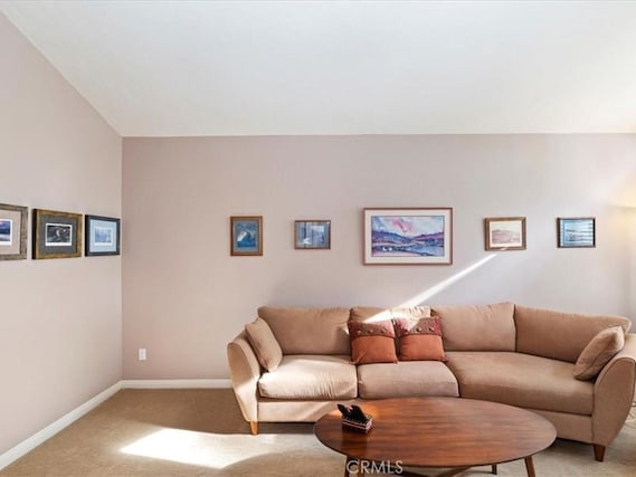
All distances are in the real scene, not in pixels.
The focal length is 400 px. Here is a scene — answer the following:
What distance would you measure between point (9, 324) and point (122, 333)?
1485mm

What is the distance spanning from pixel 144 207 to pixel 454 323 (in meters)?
3.32

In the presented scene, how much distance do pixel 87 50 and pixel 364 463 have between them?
11.4 ft

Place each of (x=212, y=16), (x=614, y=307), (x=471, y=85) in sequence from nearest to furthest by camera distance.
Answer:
(x=212, y=16) < (x=471, y=85) < (x=614, y=307)

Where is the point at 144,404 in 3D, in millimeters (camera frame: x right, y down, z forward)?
(-1598, 1540, 3734)

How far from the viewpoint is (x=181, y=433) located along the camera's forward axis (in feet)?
10.3

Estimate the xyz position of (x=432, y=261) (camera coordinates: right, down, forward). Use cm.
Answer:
(118, 24, 408)

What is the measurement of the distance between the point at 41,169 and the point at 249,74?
178 centimetres

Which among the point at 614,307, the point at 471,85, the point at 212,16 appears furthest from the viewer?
the point at 614,307

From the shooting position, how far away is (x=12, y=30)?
2.85 meters

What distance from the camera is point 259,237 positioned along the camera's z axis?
13.6 ft

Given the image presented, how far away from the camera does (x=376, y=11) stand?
268 centimetres

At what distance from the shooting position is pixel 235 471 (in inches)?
102

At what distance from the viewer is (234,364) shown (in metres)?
3.05

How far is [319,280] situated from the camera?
4.14 m

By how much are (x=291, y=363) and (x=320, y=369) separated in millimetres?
275

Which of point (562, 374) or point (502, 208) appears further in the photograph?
point (502, 208)

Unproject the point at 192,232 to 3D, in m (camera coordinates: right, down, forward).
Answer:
(-1.30, -0.06, 4.19)

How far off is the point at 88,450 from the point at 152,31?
3053 mm

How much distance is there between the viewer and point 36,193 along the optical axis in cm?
307

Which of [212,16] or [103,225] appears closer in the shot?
[212,16]

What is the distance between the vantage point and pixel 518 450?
6.46ft
